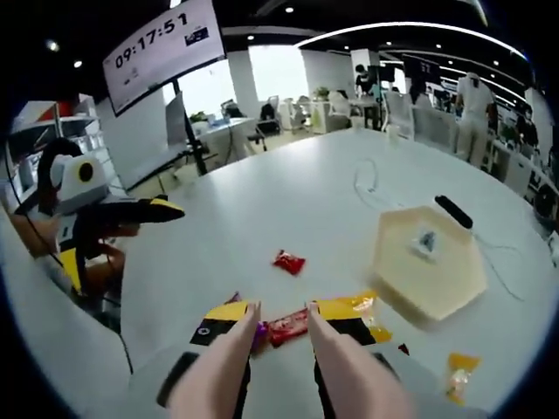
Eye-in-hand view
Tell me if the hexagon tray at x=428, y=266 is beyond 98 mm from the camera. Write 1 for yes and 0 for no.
1
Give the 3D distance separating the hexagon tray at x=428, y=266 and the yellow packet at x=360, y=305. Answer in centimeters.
13.2 cm or so.
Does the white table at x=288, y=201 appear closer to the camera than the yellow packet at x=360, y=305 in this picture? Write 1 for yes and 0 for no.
0
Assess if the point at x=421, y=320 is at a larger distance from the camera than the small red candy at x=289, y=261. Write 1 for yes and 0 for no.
0
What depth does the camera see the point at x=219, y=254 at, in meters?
It's roughly 0.308 m from the lens.
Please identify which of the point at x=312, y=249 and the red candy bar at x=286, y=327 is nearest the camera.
The red candy bar at x=286, y=327 is closer to the camera.
